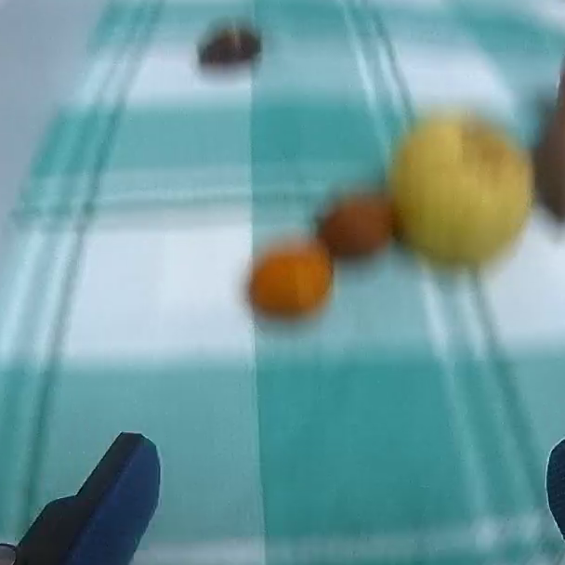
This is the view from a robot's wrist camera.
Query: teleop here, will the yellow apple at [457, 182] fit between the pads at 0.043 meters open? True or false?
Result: False
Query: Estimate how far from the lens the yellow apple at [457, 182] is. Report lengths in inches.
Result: 8.5 inches
